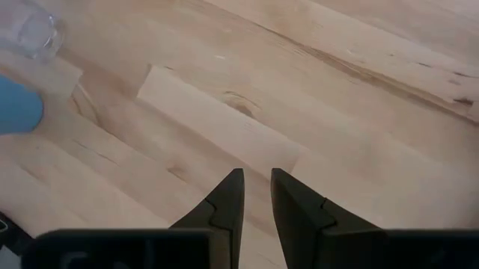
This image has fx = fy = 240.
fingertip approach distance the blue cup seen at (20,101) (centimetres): 16.8
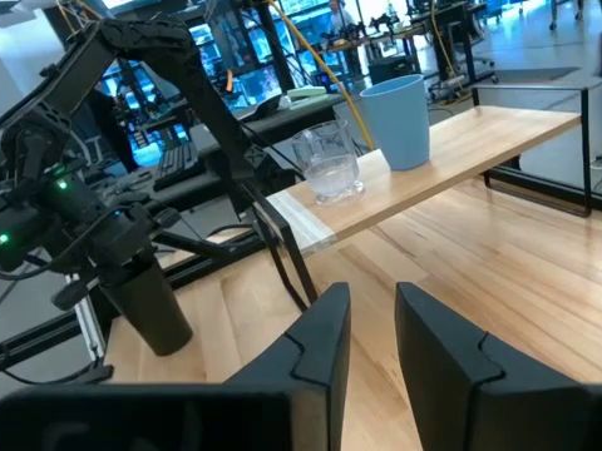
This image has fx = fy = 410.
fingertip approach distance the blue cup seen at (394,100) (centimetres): 40.1
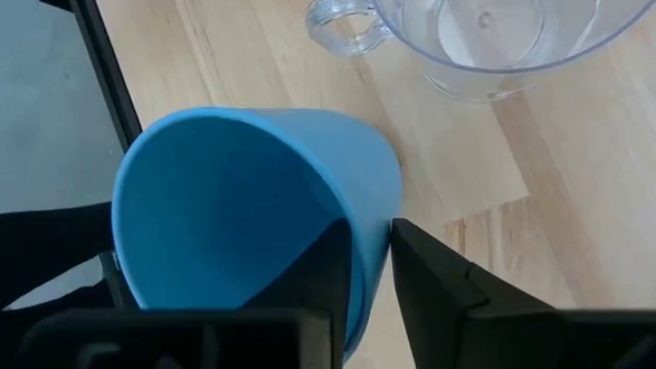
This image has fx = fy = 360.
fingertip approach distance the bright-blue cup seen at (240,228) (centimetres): 2.4
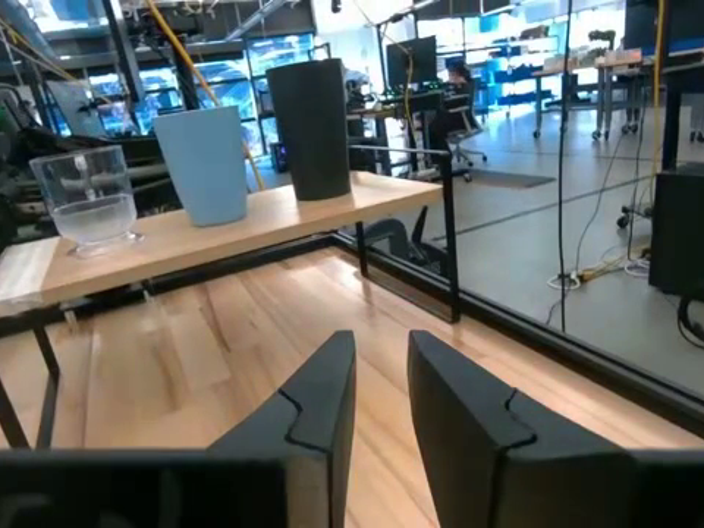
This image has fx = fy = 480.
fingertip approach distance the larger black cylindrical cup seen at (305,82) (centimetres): 38.5
